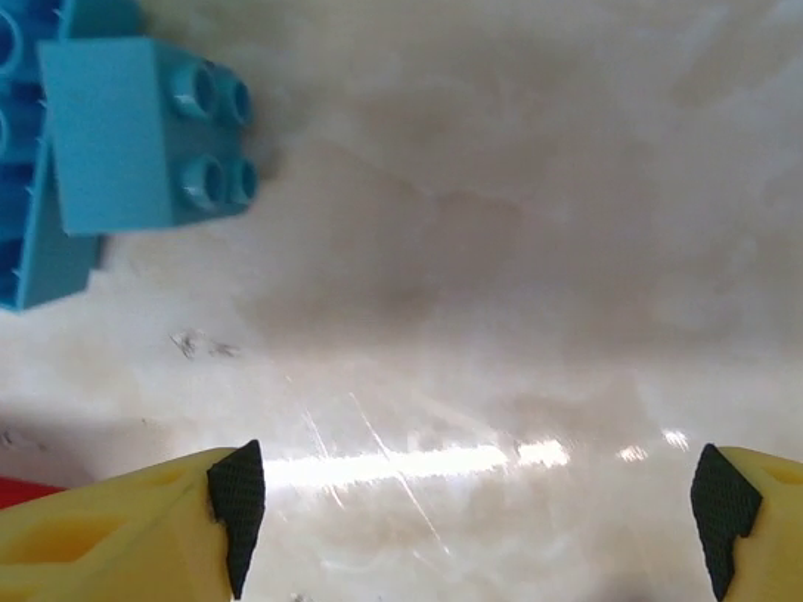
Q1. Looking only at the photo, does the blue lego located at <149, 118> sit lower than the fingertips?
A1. nope

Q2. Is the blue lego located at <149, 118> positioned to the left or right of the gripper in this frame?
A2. left

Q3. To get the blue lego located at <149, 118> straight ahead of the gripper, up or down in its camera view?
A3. up

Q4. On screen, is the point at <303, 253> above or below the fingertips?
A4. above

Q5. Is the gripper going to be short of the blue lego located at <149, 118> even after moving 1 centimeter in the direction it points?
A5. yep

